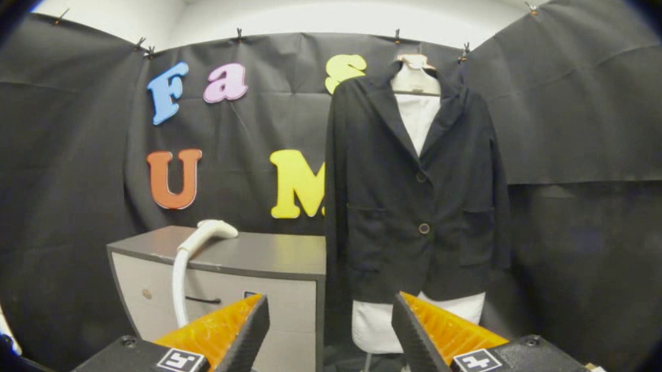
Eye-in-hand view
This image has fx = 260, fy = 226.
Tell me the distance from the camera to the spot at pixel x=215, y=285. Answer in inches. Leave out the unit.
Answer:
15.9
Find the distance between the spot at pixel x=209, y=354 and the camera. Answer in inches. Leave out the unit.
Answer:
2.9
How far away does the spot at pixel x=340, y=352 sit from the point where this was shot? Answer in inches. Leave out the unit.
Answer:
33.2
How far is the spot at pixel x=449, y=171 from me, looking through this camera? Answer in inches. Leave out the unit.
Answer:
20.9
Any idea how far the spot at pixel x=434, y=276 is from the spot at pixel x=340, y=352? Answer in inches. Leave out the unit.
Answer:
27.4
Who is nearer to the camera, the spot at pixel x=367, y=83 or the spot at pixel x=434, y=276?
Answer:
spot at pixel x=434, y=276
Give me the depth of the spot at pixel x=417, y=53. Answer in inches. Leave out the unit.
Answer:
42.4
